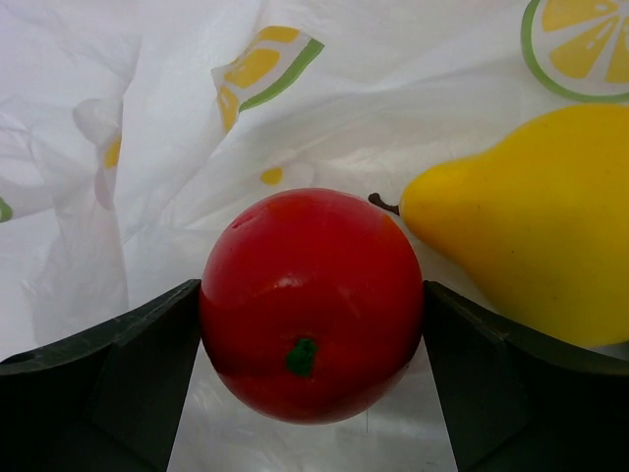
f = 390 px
How far must I push the gripper forward so the fingertips line up with the bag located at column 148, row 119, in cm? A rough figure will do. Leave out the unit.
10
Left or right: which way must the jaws travel to line up with the bag?
left
The distance from the gripper fingertips to the red round fruit is what, in cm? A rough figure will do. Leave out the unit.
5
